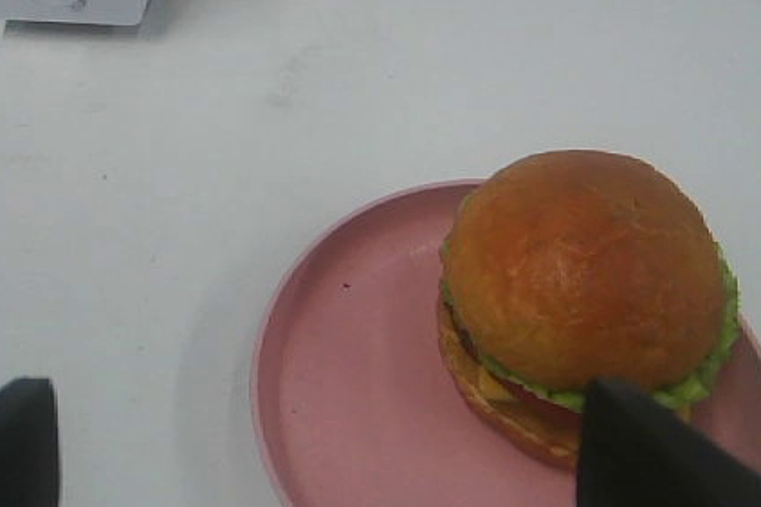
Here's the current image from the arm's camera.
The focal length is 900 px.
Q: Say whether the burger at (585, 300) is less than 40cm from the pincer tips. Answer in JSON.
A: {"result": true}
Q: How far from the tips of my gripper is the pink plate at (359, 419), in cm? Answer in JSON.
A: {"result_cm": 25.7}
